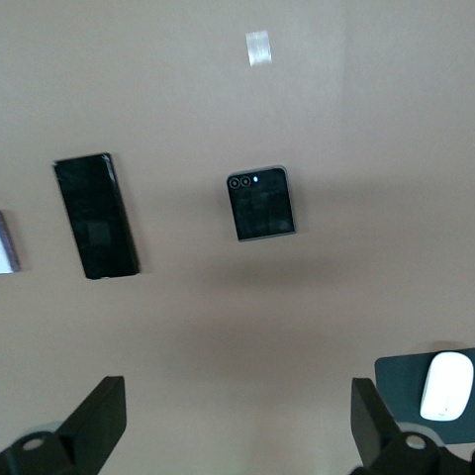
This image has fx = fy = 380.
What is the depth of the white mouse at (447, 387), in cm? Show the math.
Real span ~ 6.2 cm
Edge pixels: (425, 382), (470, 392)
Apparent span = sqrt((470 - 425)**2 + (392 - 382)**2) = 46 px
Distance from the camera = focal length * real span / apparent span = 380 * 6.2 / 46 = 51.2 cm
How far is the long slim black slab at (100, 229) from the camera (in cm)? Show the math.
Real span ~ 15.8 cm
Edge pixels: (80, 156), (114, 277)
Apparent span = sqrt((114 - 80)**2 + (277 - 156)**2) = 126 px
Distance from the camera = focal length * real span / apparent span = 380 * 15.8 / 126 = 47.7 cm
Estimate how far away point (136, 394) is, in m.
0.570
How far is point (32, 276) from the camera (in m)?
0.520
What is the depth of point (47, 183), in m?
0.479
